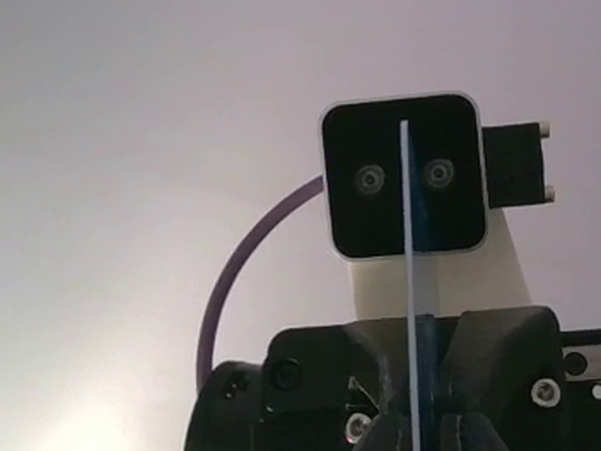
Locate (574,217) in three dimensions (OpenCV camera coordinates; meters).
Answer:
(0.261, -0.007, 0.669)

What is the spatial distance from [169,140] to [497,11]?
34.6 centimetres

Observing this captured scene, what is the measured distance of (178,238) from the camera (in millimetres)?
766

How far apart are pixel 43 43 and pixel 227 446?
62.6 centimetres

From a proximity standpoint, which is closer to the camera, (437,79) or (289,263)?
(437,79)

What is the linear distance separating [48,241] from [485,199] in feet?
2.253

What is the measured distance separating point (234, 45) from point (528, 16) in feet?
0.939

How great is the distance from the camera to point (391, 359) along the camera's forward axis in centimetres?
14.0

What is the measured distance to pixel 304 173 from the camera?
727 mm

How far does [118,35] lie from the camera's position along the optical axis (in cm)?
75.8

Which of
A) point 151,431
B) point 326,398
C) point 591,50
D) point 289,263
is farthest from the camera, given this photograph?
point 151,431

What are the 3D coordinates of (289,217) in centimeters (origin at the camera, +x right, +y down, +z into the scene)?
(-0.8, -0.8, 73.5)

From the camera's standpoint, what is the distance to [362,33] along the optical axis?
0.699 meters

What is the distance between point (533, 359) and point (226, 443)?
139 mm

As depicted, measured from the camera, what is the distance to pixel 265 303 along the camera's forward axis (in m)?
0.750

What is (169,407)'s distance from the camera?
0.788 meters

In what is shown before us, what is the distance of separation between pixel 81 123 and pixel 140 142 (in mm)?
65

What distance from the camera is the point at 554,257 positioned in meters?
0.678

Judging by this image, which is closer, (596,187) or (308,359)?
(308,359)

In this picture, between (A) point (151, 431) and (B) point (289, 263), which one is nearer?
(B) point (289, 263)

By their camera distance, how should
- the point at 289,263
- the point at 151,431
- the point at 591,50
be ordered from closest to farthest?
the point at 591,50 < the point at 289,263 < the point at 151,431

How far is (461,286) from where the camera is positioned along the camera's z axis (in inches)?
7.38

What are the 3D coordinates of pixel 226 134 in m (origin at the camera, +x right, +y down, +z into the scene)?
(-0.070, -0.091, 0.742)
